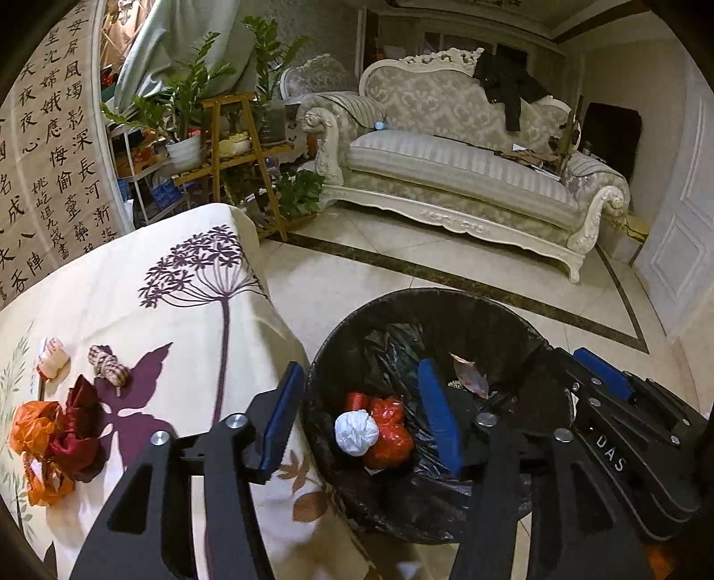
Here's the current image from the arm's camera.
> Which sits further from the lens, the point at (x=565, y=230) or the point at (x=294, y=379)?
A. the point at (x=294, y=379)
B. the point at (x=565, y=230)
B
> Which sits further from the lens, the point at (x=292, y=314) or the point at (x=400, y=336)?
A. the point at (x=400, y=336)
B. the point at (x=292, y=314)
B
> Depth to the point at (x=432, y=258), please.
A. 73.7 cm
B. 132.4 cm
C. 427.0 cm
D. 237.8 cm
B
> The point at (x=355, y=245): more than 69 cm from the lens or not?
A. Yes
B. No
A
